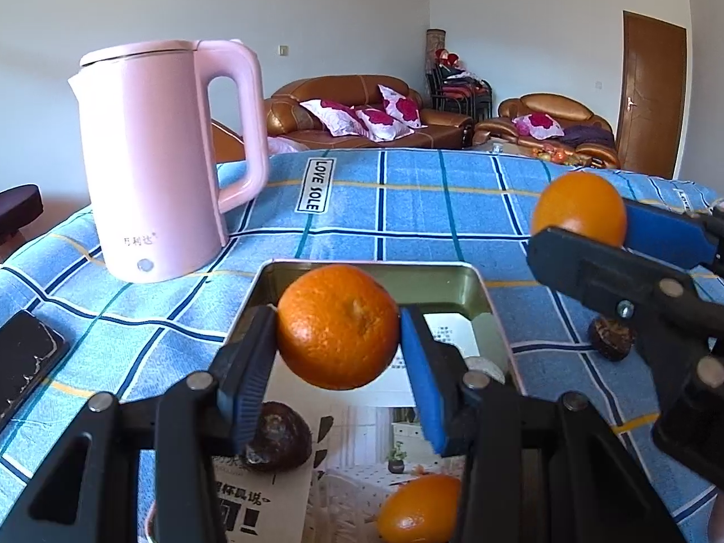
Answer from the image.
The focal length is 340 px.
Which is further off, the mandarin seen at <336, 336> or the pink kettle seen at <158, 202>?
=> the pink kettle
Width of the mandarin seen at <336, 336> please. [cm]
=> around 4.0 cm
